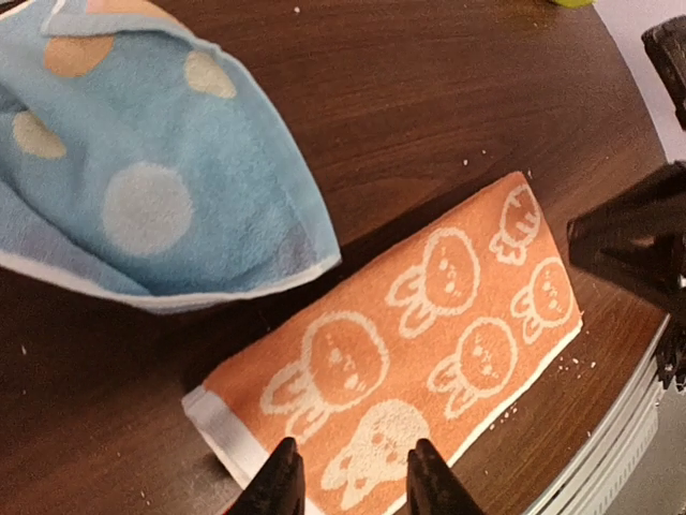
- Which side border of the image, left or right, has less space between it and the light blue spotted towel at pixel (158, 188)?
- left
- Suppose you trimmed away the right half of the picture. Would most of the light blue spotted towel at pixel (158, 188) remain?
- yes
